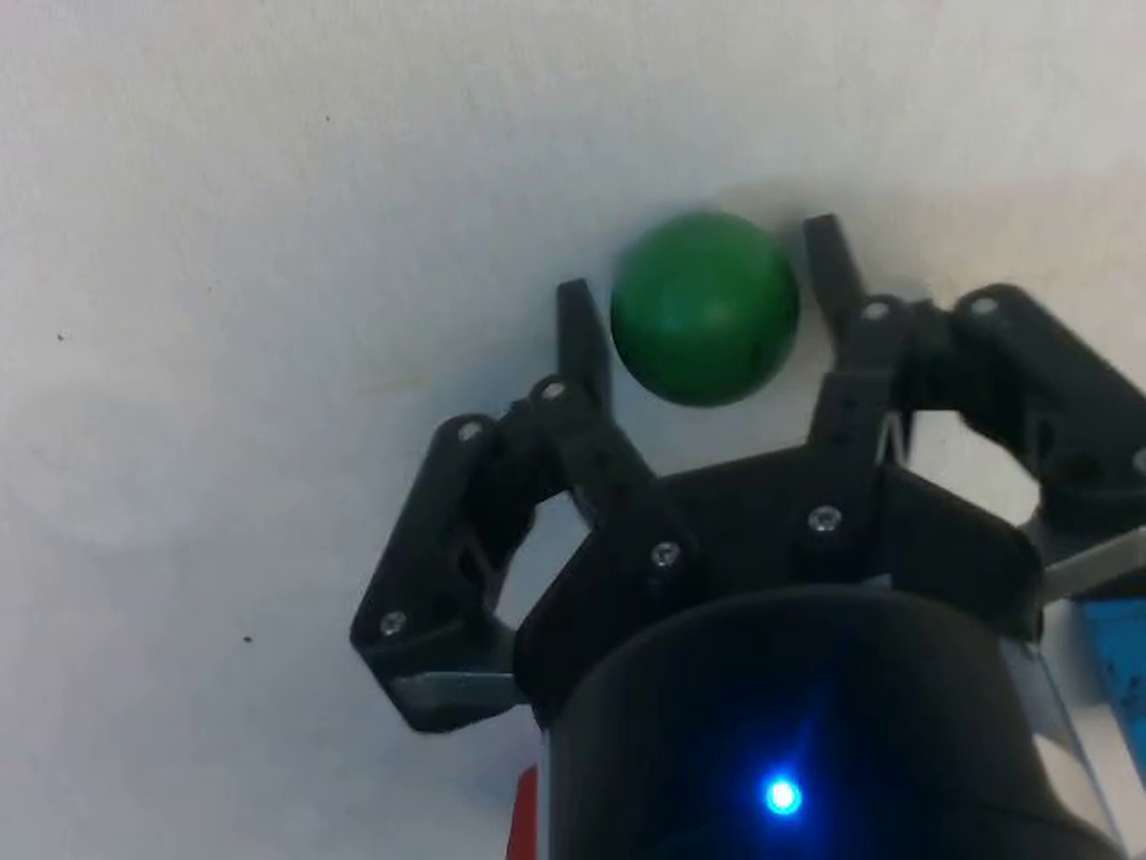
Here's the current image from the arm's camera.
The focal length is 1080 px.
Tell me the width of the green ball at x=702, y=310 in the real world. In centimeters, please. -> 4.3 cm
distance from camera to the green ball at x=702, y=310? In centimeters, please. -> 23.7 cm
